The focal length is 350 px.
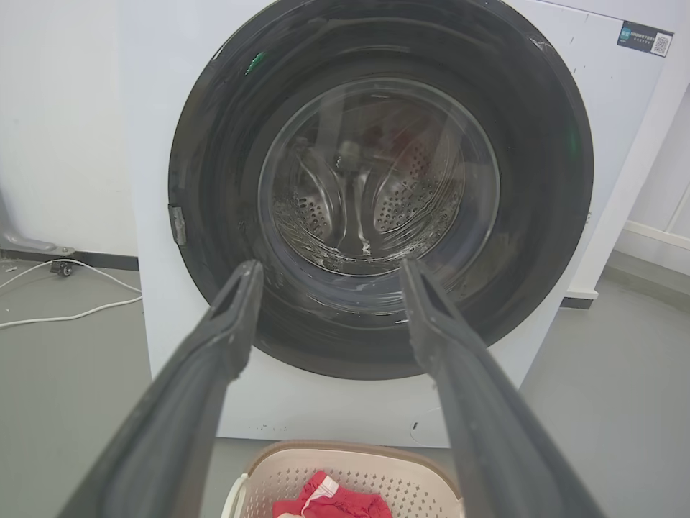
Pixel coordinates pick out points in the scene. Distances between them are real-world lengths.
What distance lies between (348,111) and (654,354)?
4.234 ft

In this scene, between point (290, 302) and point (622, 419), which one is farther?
point (622, 419)

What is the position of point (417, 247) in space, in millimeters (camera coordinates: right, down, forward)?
(108, -18, 534)

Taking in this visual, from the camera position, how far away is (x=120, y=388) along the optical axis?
0.74m

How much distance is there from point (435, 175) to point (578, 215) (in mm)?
178

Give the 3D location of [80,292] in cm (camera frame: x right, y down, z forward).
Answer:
(-77.9, 9.9, 100.4)

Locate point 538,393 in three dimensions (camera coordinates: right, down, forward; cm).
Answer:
(48.6, 33.8, 89.4)

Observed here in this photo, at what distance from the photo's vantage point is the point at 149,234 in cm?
44.8

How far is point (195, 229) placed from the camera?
1.367 ft

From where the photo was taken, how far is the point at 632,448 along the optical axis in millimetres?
774

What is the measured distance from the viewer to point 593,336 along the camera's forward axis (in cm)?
115.2

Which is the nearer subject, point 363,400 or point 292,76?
point 292,76

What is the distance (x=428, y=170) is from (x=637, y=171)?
3.471 ft

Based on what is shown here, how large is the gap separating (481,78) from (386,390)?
1.574ft

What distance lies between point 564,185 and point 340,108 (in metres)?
0.28

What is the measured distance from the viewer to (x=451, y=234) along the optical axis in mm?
521

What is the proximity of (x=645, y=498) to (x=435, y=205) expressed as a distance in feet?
2.40

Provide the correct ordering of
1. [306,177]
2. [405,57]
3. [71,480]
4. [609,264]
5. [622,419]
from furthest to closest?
1. [609,264]
2. [622,419]
3. [71,480]
4. [306,177]
5. [405,57]

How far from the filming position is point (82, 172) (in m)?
0.98

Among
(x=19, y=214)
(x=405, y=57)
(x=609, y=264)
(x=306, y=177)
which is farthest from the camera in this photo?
(x=609, y=264)

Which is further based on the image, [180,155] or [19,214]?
[19,214]

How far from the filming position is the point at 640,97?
404 mm

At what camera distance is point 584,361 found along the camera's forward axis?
3.382 feet
